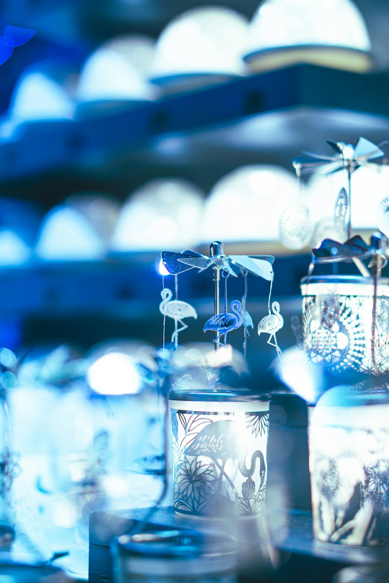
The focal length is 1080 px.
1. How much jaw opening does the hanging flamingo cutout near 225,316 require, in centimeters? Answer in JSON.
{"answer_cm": 1.9}
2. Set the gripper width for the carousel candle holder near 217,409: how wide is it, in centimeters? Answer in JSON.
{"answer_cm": 6.2}
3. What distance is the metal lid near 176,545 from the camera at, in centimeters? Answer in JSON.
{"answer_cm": 58.7}
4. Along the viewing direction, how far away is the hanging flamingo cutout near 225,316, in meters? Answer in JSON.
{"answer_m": 0.685}
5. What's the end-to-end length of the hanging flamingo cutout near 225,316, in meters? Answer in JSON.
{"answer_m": 0.048}
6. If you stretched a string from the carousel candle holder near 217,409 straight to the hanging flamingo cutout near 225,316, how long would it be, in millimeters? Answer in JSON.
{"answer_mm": 59}
